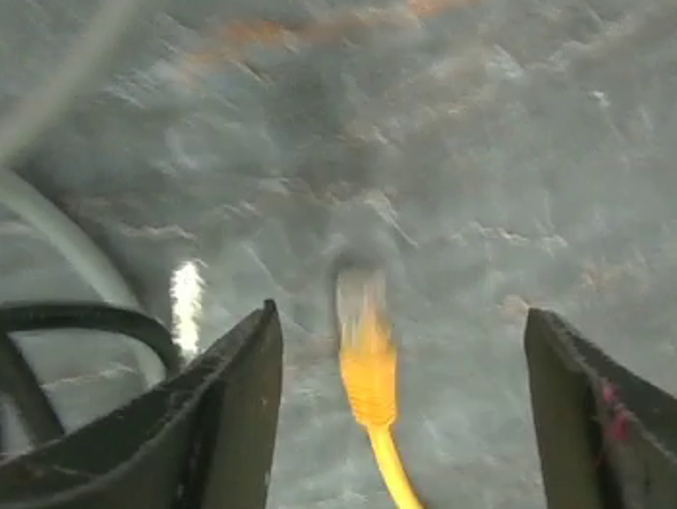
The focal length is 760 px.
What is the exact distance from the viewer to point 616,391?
0.097 m

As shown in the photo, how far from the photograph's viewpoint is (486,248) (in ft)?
0.688

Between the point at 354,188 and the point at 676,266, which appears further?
the point at 676,266

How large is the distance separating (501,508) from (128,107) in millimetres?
169

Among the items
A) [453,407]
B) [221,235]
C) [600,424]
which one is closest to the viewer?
[600,424]

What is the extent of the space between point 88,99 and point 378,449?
125 mm

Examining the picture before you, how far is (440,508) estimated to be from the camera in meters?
0.239

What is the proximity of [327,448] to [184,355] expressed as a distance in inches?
2.02

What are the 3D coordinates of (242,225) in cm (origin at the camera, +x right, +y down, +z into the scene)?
(-2.3, -0.7, 19.0)

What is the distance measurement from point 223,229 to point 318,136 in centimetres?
3.2

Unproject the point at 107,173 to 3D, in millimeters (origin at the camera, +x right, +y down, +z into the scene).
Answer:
(-52, -19, 178)

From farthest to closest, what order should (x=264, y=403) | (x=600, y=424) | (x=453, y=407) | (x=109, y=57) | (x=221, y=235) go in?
(x=453, y=407)
(x=221, y=235)
(x=109, y=57)
(x=264, y=403)
(x=600, y=424)

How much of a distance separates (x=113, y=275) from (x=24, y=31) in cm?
5.8

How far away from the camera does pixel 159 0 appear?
167mm

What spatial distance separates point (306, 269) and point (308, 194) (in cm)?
2.0

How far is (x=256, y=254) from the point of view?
7.61 inches

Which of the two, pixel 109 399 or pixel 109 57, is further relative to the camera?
pixel 109 399

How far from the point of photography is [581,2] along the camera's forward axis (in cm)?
19.1

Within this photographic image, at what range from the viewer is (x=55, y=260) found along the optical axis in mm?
182

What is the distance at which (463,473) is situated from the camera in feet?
0.774

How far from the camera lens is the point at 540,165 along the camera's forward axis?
0.205 meters

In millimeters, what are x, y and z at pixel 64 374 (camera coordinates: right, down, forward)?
(-66, 29, 192)
